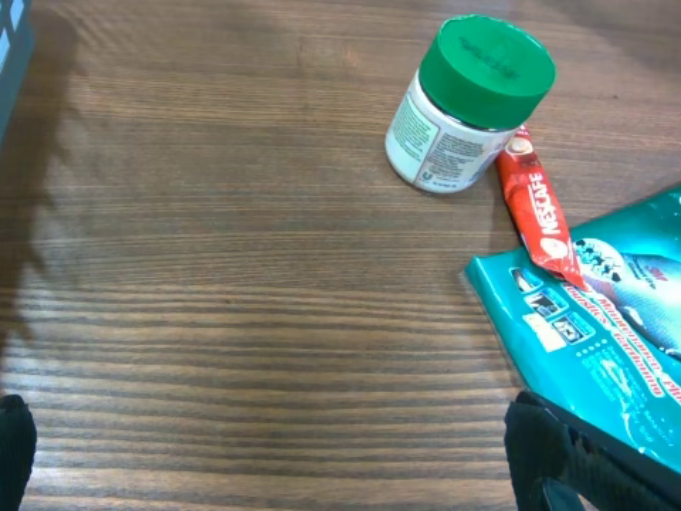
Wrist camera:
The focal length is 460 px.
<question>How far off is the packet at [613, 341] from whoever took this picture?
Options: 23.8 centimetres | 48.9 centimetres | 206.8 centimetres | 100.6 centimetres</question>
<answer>23.8 centimetres</answer>
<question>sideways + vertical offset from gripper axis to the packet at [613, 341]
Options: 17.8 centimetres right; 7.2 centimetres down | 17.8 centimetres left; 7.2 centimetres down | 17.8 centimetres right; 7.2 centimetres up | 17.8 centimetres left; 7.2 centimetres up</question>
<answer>17.8 centimetres right; 7.2 centimetres down</answer>
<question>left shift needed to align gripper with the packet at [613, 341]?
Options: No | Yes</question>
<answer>No</answer>
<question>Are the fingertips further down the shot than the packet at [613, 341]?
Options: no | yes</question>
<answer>yes</answer>
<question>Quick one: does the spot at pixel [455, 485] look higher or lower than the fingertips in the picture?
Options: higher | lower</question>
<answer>lower</answer>
